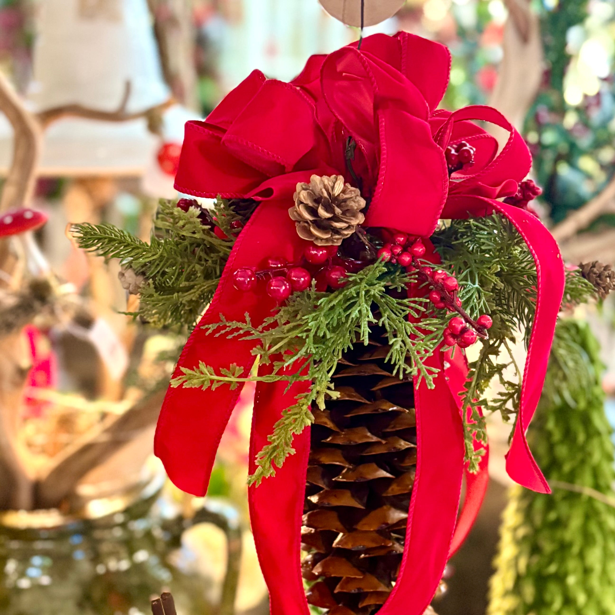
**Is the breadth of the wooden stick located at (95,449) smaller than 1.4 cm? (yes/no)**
No.

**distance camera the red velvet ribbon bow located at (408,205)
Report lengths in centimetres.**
69.2 cm.

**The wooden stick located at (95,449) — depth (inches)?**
46.1 in.

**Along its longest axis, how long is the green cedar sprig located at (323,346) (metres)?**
0.168 m.

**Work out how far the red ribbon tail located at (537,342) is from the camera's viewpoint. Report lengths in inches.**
27.1 in.

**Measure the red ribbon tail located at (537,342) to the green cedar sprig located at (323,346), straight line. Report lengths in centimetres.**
13.6 cm.

